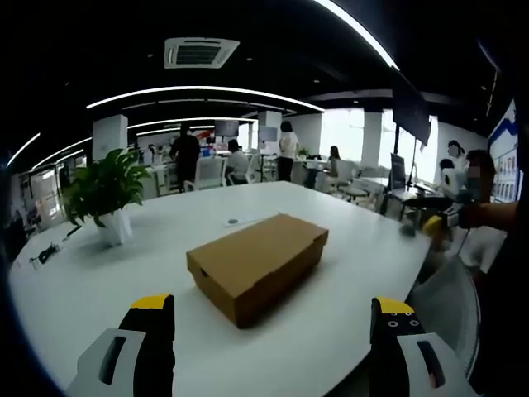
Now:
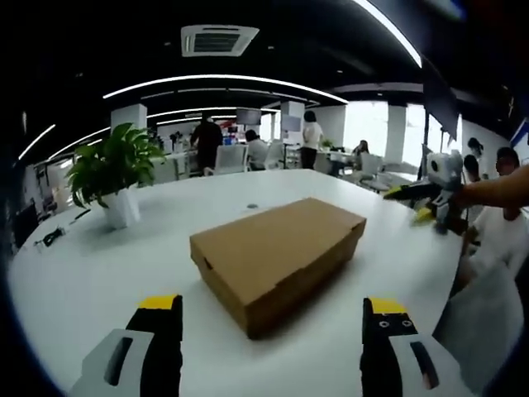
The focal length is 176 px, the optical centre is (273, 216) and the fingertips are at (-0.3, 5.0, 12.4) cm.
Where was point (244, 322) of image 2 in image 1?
[233, 314]
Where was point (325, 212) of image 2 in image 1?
[294, 226]
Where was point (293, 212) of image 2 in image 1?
[267, 228]
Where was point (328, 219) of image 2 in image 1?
[296, 232]
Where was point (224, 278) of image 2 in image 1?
[216, 280]
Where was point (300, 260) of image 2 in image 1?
[272, 266]
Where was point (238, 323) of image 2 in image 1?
[228, 318]
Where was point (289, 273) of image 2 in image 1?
[263, 275]
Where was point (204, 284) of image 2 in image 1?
[198, 289]
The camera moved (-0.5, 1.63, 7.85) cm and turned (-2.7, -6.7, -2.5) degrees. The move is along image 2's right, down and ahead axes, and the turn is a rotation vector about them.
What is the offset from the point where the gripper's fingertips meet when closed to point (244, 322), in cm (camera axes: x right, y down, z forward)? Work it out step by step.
In image 1: (233, 314)
Lens distortion: too large to triangulate
Estimated depth ≈ 17.7 cm
Right of the camera ≈ -3.4 cm
Down from the camera ≈ 12.3 cm
Offset = (right, down, depth) − fingertips = (-3.4, 12.3, 17.7) − (-0.3, 5.0, 12.4) = (-3.1, 7.3, 5.3) cm
Is that point where the fingertips would close? no
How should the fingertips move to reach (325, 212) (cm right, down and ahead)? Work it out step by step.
In image 1: (294, 226)
Lens distortion: too large to triangulate
Estimated depth ≈ 35.3 cm
Right of the camera ≈ 10.8 cm
Down from the camera ≈ -0.9 cm
Offset = (right, down, depth) − fingertips = (10.8, -0.9, 35.3) − (-0.3, 5.0, 12.4) = (11.1, -5.9, 22.9) cm
Is that point where the fingertips would close? no
